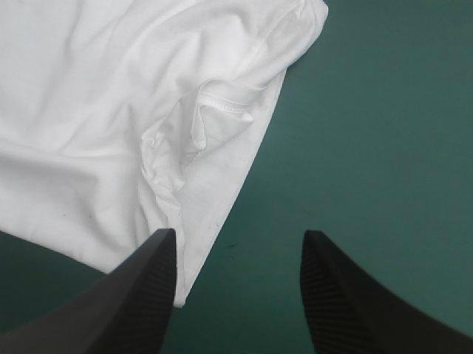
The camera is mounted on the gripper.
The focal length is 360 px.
Q1. Should the white T-shirt at (82,102) go left or right, in this view, to end up in line with the gripper?
A1. Right.

Q2. Is the stitched sleeve hem at (221,102) outside the sphere of radius 10 in centered on the gripper fingertips?
A2. No.

